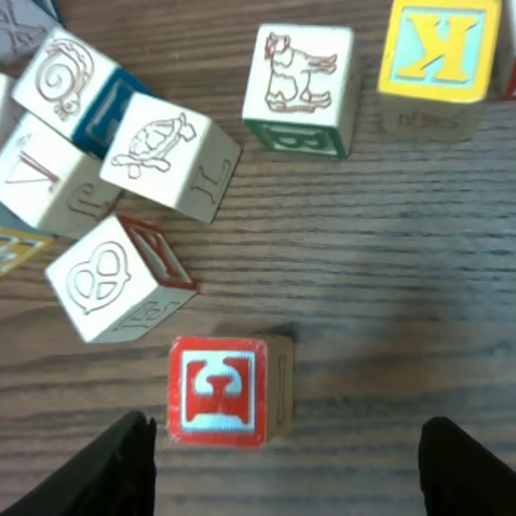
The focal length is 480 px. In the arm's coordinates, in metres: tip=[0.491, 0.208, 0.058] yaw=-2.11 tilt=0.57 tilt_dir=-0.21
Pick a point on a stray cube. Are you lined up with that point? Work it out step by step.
Stray cube: at (231, 396)
Where the gripper would land: (339, 392)
Gap right in the picture: about -0.027 m
Gap up in the picture: about 0.002 m
Picture right, in the arm's axes = (cos(yaw), sin(yaw)) = (cos(-2.11), sin(-2.11)) = (-0.513, -0.858)
Picture up, in the arm's axes = (-sin(yaw), cos(yaw)) = (0.858, -0.513)
Move = gap right * picture right + gap up * picture up = -0.027 * (-0.513, -0.858) + 0.002 * (0.858, -0.513) = (0.016, 0.022) m
Target = tip + move = (0.491, 0.208) + (0.016, 0.022) = (0.507, 0.230) m
Length of the move = sqrt(0.016^2 + 0.022^2) = 0.027 m
Lined up (within 0.02 m)? 0.027 >= 0.02, so no
